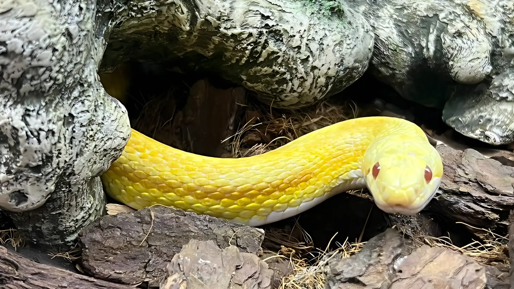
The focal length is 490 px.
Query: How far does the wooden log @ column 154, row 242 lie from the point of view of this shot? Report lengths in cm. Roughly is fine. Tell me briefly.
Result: The depth is 20 centimetres.
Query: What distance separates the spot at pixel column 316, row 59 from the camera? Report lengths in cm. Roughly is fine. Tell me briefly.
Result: The camera is 24 centimetres from the spot at pixel column 316, row 59.
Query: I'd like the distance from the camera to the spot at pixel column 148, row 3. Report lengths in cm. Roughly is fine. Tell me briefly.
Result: Maybe 19 centimetres.
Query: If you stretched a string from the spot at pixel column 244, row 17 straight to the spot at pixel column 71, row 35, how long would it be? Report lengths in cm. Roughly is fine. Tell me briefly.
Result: 8 centimetres or so.
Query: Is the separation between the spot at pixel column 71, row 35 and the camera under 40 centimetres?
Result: yes
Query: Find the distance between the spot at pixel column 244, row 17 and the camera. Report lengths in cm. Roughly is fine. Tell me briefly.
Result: Maybe 22 centimetres.
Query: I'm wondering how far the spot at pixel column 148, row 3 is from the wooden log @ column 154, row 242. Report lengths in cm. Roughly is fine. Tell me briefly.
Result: Estimated: 10 centimetres.
